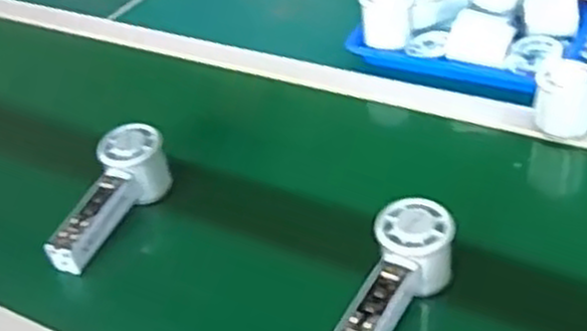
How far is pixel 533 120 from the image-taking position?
763 mm

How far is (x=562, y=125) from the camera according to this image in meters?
0.760

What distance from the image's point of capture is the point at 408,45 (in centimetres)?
90.3

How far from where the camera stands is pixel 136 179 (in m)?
0.736

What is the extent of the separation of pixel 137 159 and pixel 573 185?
1.403 ft

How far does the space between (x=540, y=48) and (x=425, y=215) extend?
0.339 meters

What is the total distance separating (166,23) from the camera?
3.470ft

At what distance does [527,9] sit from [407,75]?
154 mm

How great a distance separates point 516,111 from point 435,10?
0.186 metres

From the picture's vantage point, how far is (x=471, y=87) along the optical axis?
834 millimetres

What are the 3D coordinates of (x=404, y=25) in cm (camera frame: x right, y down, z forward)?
(12.7, -16.0, 89.9)

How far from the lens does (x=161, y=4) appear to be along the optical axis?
110.0cm

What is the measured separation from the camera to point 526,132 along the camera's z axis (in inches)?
30.41

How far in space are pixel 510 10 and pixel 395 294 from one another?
428 millimetres

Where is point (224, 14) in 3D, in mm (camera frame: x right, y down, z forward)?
(-93, -205, 1069)

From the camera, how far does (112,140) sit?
73.5cm

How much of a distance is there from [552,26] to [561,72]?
0.468ft

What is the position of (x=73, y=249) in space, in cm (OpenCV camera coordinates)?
(-18.9, 7.2, 67.8)
